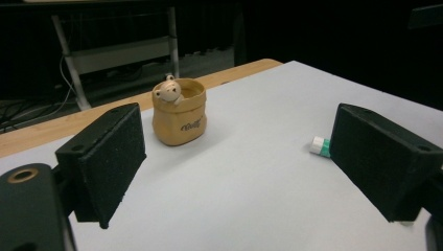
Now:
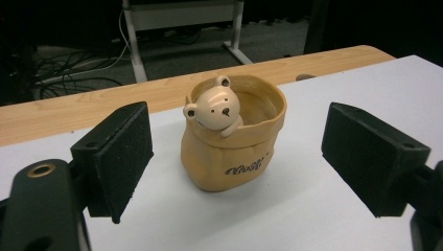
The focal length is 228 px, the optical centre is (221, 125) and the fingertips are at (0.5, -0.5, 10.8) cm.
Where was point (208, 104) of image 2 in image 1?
[165, 88]
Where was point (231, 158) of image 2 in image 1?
[182, 119]
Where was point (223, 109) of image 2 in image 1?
[172, 89]
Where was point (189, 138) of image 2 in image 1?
[157, 114]
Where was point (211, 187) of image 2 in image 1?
[174, 142]
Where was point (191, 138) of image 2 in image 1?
[158, 113]
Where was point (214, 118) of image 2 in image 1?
[169, 94]
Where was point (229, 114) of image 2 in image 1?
[176, 91]
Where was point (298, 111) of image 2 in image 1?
[222, 101]
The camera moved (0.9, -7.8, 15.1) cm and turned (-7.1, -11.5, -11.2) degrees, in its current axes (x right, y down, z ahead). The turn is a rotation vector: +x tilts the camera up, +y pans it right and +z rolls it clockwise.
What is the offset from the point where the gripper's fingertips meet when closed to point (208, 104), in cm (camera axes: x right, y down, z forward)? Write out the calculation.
Same point in image 1: (165, 88)
Lens distortion: small
Without the rotation = (165, 88) rotated by (7.1, 11.5, 11.2) degrees = (222, 54)
Disparity in y = 54 − 104 = -50 px
Pixels from centre = 54 − 125 = -71 px
Depth = (focal length × move down − pixels from centre × move ahead) ÷ disparity = (228 × (-7.8) − (-71) × 15.1) ÷ (-50) = (-1778.4 − (-1072.1)) ÷ (-50) = -706.3 ÷ (-50) = 14.1 cm
Right of the camera = (x − centre x) × depth ÷ focal length = (208 − 221) × 14.1 ÷ 228 = -0.8 cm
Down from the camera = (y − centre y) × depth ÷ focal length = (104 − 125) × 14.1 ÷ 228 = -1.3 cm
From the fingertips = (right, down, depth) − fingertips = (-0.8, -1.3, 14.1) − (0.5, -0.5, 10.8) = (-1.3, -0.8, 3.3) cm
Between the fingers? no
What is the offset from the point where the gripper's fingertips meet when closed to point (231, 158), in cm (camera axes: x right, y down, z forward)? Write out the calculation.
Same point in image 1: (182, 119)
Lens distortion: small
Without the rotation = (182, 119) rotated by (7.1, 11.5, 11.2) degrees = (232, 88)
Disparity in y = 88 − 158 = -70 px
Pixels from centre = 88 − 125 = -37 px
Depth = (focal length × move down − pixels from centre × move ahead) ÷ disparity = (228 × (-7.8) − (-37) × 15.1) ÷ (-70) = (-1778.4 − (-558.7)) ÷ (-70) = -1219.7 ÷ (-70) = 17.4 cm
Right of the camera = (x − centre x) × depth ÷ focal length = (231 − 221) × 17.4 ÷ 228 = 0.8 cm
Down from the camera = (y − centre y) × depth ÷ focal length = (158 − 125) × 17.4 ÷ 228 = 2.5 cm
From the fingertips = (right, down, depth) − fingertips = (0.8, 2.5, 17.4) − (0.5, -0.5, 10.8) = (0.3, 3.0, 6.6) cm
Between the fingers? no
